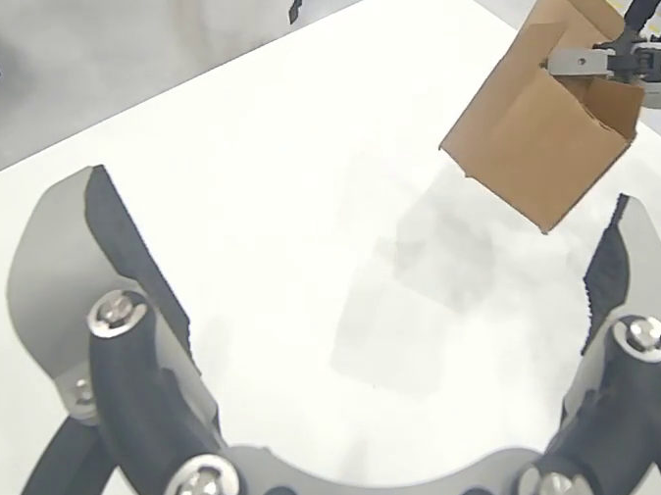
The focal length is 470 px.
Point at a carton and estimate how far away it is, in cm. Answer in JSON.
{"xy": [540, 135], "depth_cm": 31.7}
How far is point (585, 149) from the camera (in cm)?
30.7
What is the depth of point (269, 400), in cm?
30.6
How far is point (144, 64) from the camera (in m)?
1.312
